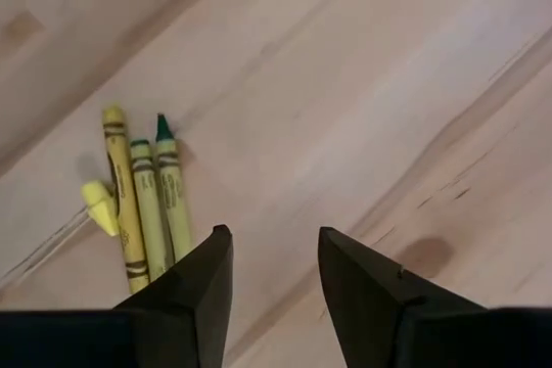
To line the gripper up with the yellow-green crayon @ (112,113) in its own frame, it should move 7 cm to the left and 3 cm up.
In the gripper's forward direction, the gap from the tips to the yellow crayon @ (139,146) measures 5 cm.
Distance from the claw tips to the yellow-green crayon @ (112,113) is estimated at 9 cm.
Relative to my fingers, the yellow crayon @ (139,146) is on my left.
